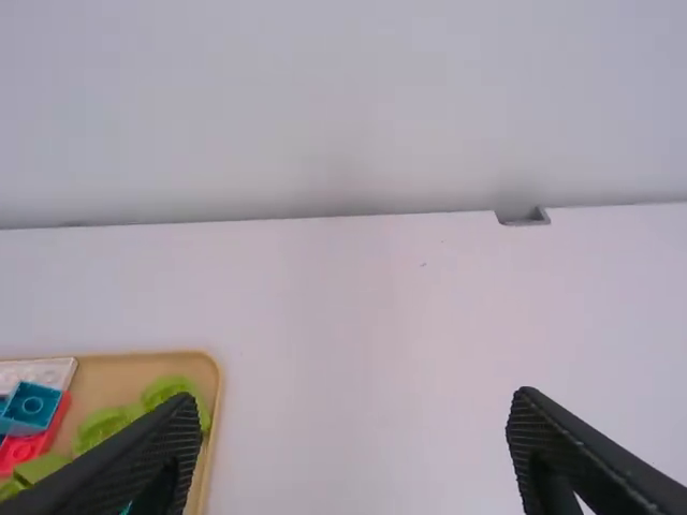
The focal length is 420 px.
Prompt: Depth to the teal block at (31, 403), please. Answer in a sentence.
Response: The distance between the lens and the teal block at (31, 403) is 33.0cm.

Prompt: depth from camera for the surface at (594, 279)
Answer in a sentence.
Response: The depth of the surface at (594, 279) is 46.1cm.

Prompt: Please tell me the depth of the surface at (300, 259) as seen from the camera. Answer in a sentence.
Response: The distance from the camera to the surface at (300, 259) is 48.2cm.

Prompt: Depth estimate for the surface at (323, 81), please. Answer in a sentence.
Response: The camera sees the surface at (323, 81) at a depth of 43.5cm.

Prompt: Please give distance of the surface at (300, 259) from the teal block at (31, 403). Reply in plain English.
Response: Straight-line distance, the surface at (300, 259) to the teal block at (31, 403): 27.3cm.

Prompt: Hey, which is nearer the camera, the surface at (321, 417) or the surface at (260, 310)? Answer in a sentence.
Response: From the camera's viewpoint, the closer of the surface at (321, 417) and the surface at (260, 310) is the surface at (321, 417).

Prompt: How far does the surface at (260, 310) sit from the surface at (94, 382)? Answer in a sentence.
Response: The surface at (94, 382) and the surface at (260, 310) are 15.9cm apart.

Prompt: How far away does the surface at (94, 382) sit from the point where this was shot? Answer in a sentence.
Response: The camera is separated from the surface at (94, 382) by 37.1cm.

